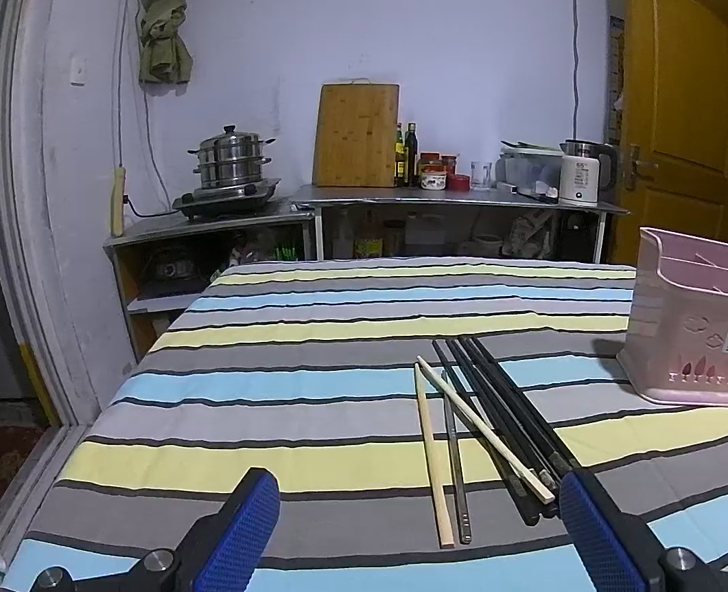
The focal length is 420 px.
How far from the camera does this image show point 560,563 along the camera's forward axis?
0.559 ft

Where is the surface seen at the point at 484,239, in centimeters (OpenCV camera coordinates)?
(49.6, -24.5, 171.2)

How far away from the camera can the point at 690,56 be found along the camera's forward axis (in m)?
1.168

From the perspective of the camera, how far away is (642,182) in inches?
54.06

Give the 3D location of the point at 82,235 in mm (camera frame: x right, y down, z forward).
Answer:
(-897, -224, 1116)

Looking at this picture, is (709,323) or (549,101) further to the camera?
(549,101)

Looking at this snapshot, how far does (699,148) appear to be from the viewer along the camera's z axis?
131.8 cm

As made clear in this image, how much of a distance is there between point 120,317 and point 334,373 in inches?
51.15

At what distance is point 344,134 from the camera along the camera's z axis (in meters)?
1.615

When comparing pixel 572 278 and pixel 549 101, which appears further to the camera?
pixel 549 101

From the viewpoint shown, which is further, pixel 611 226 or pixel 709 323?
pixel 611 226

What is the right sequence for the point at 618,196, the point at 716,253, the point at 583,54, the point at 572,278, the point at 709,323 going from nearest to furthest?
the point at 709,323 < the point at 716,253 < the point at 572,278 < the point at 618,196 < the point at 583,54

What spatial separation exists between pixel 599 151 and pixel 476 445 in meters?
1.398

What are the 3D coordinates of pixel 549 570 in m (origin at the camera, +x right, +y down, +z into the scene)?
(0.094, 0.140, 0.168)

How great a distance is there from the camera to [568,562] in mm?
170

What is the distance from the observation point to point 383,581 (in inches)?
6.89

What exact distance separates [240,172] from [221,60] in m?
0.614

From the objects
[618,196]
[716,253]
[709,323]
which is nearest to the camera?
[709,323]

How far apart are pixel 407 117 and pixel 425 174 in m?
0.276

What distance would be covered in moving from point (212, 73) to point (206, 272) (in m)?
0.865

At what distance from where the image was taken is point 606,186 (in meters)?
1.293

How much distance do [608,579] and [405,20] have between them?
188.8cm

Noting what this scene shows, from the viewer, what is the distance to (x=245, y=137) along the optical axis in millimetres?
1365
